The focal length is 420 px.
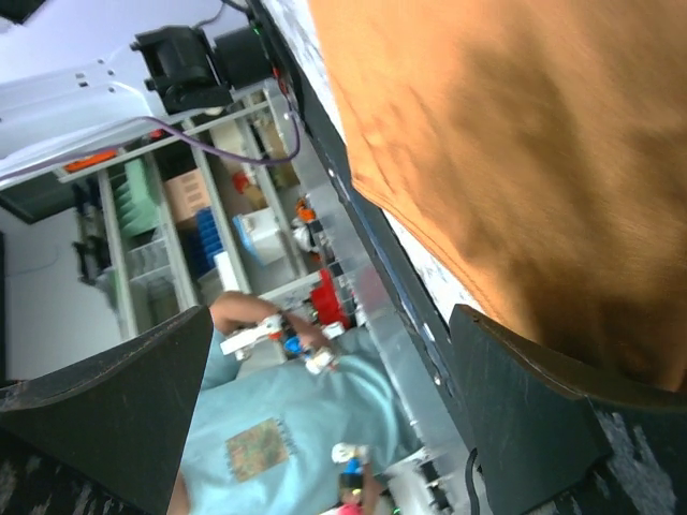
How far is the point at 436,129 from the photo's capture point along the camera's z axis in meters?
0.16

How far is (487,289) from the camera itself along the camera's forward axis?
0.17m

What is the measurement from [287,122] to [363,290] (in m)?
0.29

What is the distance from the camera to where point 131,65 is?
17.57 inches

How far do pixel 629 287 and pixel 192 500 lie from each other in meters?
1.13

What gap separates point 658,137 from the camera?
0.232 feet

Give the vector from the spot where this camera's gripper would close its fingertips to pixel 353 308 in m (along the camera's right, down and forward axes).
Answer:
(0.024, 0.105, 0.929)

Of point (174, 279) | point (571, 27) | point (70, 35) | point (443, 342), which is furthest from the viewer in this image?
point (174, 279)

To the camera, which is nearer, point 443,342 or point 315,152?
point 443,342

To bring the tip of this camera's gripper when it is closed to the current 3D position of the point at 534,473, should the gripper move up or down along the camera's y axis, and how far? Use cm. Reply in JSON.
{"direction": "down", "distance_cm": 2.4}

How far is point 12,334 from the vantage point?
2.59m

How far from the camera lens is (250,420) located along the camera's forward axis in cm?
108.5

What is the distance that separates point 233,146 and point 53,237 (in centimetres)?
140.2

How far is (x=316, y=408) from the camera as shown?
1081mm

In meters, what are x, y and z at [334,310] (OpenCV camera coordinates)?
(-0.033, 0.137, 1.142)

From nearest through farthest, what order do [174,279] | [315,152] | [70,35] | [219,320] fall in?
1. [315,152]
2. [70,35]
3. [219,320]
4. [174,279]

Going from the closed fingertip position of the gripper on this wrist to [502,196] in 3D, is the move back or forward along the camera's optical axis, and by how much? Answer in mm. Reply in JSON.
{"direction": "back", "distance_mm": 18}

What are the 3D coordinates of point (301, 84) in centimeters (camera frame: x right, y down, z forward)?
(-4.9, -18.7, 44.8)

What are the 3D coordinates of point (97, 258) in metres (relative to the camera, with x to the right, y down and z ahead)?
(-1.514, -0.010, 2.537)

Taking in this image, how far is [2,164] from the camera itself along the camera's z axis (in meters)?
0.46

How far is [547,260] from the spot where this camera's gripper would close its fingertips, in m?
0.07

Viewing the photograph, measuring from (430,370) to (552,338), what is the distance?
9.91 inches

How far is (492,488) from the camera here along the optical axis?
0.11 metres

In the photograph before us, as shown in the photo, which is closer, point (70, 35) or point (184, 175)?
point (70, 35)

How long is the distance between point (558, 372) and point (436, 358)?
0.895ft

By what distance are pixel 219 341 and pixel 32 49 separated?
76.5cm

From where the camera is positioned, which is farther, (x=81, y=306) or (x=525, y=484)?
(x=81, y=306)
